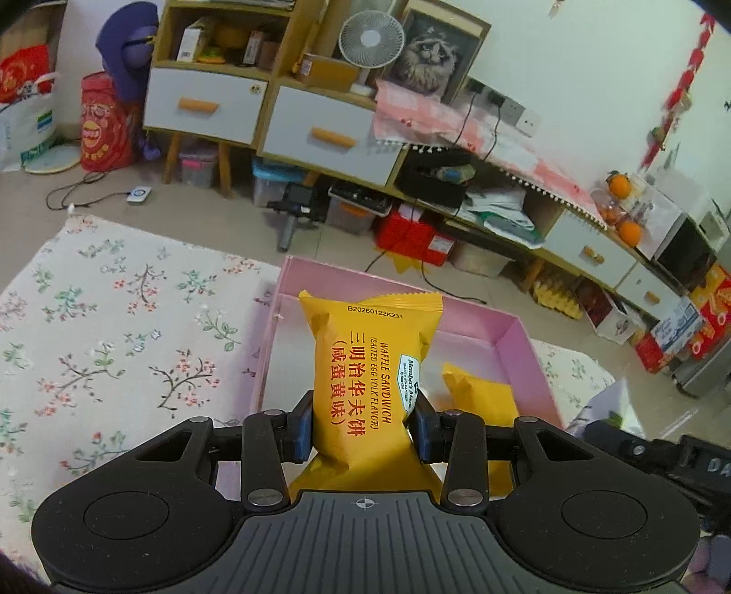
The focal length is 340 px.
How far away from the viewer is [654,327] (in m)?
1.233

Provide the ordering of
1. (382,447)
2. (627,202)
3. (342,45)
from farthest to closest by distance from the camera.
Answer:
(627,202) > (342,45) > (382,447)

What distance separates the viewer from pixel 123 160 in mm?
852

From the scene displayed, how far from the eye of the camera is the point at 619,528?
1.60 inches

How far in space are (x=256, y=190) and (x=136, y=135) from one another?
1.682ft

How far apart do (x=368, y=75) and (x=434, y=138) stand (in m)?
0.321

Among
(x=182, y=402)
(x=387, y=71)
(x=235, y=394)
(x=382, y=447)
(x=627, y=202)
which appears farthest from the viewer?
(x=627, y=202)

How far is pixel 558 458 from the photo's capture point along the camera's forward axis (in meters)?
0.077

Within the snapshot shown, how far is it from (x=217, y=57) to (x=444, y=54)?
26.62 inches

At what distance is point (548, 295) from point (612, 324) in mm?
377

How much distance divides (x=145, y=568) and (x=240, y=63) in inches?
43.09

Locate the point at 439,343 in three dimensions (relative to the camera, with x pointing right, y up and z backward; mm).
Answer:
(73, -28, -335)

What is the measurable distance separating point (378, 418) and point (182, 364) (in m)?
0.179

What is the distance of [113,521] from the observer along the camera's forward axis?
4.3 centimetres

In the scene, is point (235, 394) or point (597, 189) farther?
point (597, 189)

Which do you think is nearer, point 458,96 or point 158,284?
point 158,284

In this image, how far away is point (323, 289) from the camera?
0.303m

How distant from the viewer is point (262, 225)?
917mm

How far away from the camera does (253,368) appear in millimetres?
246

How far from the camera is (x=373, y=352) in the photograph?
4.88 inches

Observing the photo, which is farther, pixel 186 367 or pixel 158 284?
pixel 158 284

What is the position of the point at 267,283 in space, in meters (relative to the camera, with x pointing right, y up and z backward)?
(-0.095, 0.031, -0.313)

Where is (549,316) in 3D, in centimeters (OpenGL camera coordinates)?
(69.2, -0.4, -116.3)
